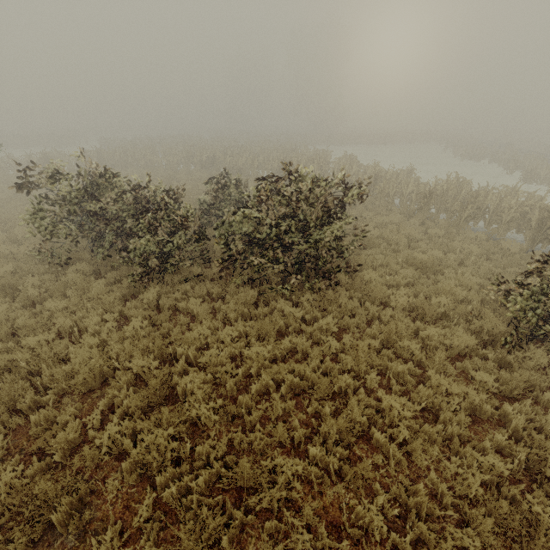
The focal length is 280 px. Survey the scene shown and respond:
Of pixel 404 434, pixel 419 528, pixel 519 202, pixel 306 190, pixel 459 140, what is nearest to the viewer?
pixel 419 528

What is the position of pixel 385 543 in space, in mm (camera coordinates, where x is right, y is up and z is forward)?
(1441, -3504, 3588)

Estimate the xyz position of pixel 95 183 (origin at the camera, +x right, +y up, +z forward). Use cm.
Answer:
(-565, 288, 866)

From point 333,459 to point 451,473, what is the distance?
1.89 m

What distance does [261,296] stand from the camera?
777cm

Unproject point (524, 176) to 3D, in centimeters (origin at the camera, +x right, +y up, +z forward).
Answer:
(2027, 799, 2233)

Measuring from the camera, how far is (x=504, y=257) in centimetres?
1020

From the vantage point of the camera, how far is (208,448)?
4336mm

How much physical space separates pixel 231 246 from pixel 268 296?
1830 mm

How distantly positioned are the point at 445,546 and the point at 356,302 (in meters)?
4.97

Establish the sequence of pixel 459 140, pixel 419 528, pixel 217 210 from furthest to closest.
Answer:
pixel 459 140 → pixel 217 210 → pixel 419 528

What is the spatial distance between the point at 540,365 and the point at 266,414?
5964 millimetres

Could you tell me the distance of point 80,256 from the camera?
9414 millimetres

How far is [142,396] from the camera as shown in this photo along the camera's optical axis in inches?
187

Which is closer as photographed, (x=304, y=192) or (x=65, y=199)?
(x=304, y=192)

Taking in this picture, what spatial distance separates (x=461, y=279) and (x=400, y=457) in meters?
5.95

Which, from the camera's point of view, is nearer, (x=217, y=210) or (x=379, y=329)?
(x=379, y=329)

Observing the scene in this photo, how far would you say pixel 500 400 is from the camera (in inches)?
210

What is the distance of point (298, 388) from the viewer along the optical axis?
5.59m

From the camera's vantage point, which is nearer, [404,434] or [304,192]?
[404,434]

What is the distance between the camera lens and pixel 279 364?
18.4 feet

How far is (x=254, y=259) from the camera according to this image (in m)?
6.89
